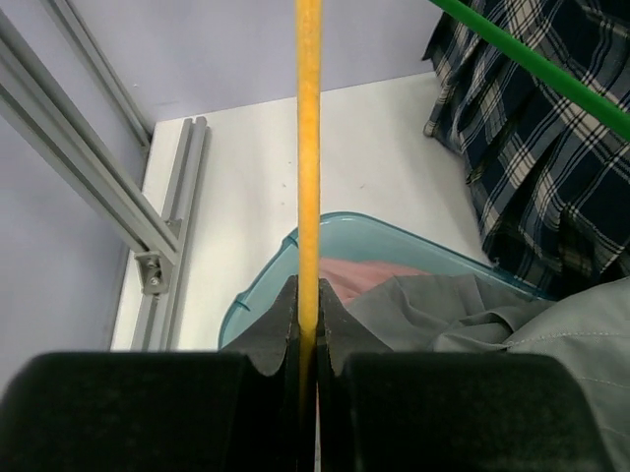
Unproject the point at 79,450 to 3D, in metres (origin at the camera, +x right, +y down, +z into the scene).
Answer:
(-0.019, 0.017, 0.030)

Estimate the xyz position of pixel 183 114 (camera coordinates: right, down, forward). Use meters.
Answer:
(-0.268, -0.253, 0.772)

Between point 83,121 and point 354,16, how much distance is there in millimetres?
492

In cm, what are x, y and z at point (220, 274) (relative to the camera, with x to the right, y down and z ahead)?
(-13.8, 5.1, 55.0)

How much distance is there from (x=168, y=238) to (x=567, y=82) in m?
0.462

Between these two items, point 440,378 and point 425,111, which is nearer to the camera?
point 440,378

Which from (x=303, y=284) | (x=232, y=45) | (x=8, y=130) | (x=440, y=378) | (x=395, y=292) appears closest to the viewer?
(x=440, y=378)

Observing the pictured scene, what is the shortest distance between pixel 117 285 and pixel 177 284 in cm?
12.3

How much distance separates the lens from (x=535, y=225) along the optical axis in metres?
0.394

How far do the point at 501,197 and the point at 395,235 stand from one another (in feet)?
0.412

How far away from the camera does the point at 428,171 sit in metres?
0.610

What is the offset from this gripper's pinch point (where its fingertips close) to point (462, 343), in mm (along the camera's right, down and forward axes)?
(107, 56, 125)

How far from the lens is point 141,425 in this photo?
0.031 meters

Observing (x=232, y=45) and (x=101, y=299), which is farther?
(x=232, y=45)

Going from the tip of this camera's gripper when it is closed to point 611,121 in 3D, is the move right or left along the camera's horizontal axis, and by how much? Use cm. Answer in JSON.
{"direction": "right", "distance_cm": 18.5}

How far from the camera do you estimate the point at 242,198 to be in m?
0.628

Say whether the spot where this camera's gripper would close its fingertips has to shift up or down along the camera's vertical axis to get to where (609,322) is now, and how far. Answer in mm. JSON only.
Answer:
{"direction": "down", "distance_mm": 32}

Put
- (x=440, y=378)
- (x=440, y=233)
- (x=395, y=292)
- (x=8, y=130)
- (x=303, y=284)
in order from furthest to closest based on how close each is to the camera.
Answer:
1. (x=440, y=233)
2. (x=8, y=130)
3. (x=395, y=292)
4. (x=303, y=284)
5. (x=440, y=378)

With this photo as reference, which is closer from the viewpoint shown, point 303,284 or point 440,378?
point 440,378

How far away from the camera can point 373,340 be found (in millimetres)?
88

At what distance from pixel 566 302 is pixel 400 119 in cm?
50.6

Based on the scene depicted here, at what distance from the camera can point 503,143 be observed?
42.1 cm

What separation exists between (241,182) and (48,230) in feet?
0.937

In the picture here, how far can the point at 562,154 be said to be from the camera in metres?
0.347

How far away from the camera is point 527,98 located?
37.8 centimetres

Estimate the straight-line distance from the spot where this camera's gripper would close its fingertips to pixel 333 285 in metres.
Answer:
0.325

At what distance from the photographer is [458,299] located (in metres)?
0.363
